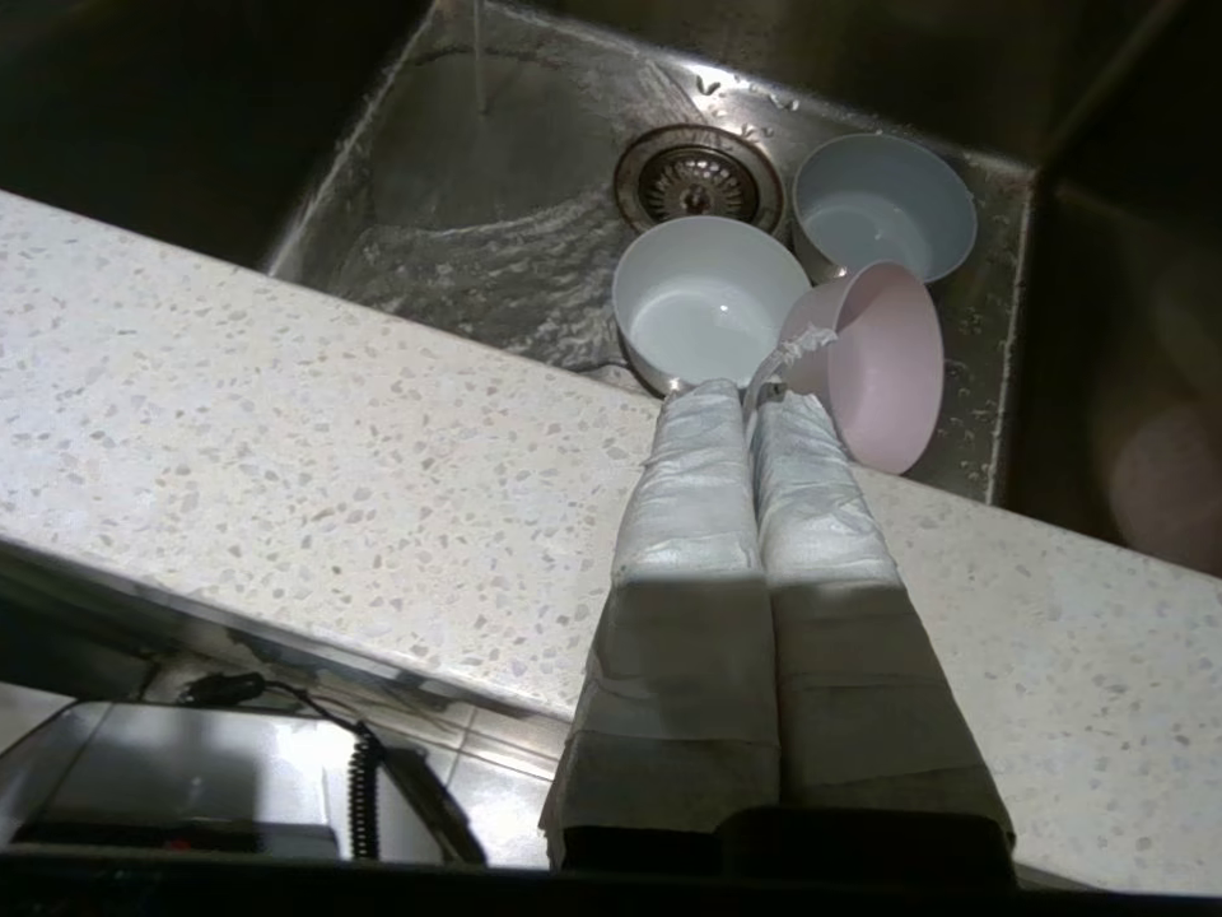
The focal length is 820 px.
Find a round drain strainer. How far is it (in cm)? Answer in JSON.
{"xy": [690, 173], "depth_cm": 58.2}
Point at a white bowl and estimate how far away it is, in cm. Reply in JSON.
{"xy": [713, 284], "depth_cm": 54.2}
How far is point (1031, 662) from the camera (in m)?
0.238
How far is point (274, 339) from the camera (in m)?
0.248
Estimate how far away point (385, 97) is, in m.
0.606
